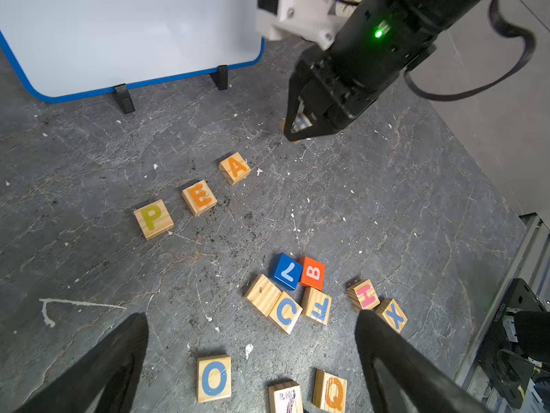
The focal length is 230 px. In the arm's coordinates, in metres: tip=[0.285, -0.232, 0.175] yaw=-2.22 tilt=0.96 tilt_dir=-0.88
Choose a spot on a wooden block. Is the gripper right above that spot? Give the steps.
Wooden block: pixel (215, 389)
Going straight down, the gripper lands at: (203, 321)
Gap right in the picture ≈ 0.014 m
Gap up in the picture ≈ -0.050 m
Picture right, in the arm's axes = (cos(yaw), sin(yaw)) = (cos(-2.22), sin(-2.22)) = (-0.605, -0.797)
Picture up, in the arm's axes = (-sin(yaw), cos(yaw)) = (0.797, -0.605)
Move = gap right × picture right + gap up × picture up = 0.014 × (-0.605, -0.797) + (-0.050) × (0.797, -0.605) = (-0.048, 0.019) m
Goal = tip + move = (0.285, -0.232) + (-0.048, 0.019) = (0.237, -0.213) m
Distance to move = √((-0.048)² + 0.019²) = 0.052 m
Lined up (within 0.02 m)? 0.052 ≥ 0.02, so no
